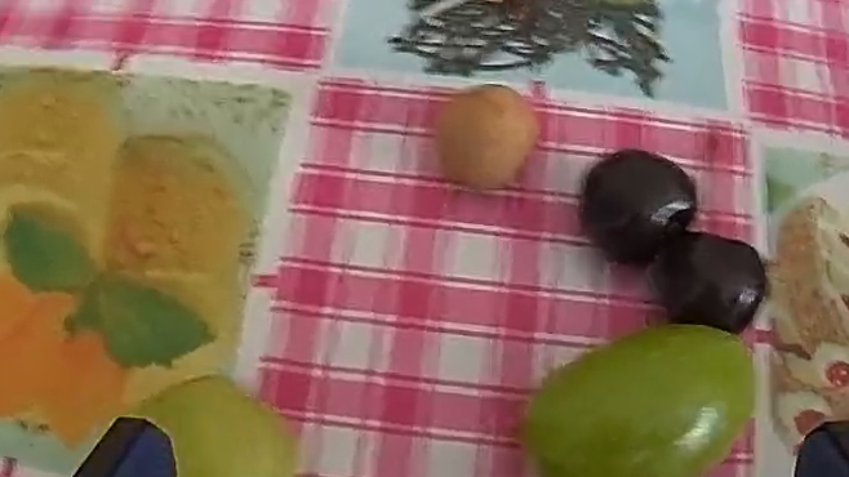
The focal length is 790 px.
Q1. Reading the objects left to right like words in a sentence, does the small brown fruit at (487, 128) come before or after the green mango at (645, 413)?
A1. before

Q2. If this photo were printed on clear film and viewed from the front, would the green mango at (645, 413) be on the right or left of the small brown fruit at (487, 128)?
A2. right

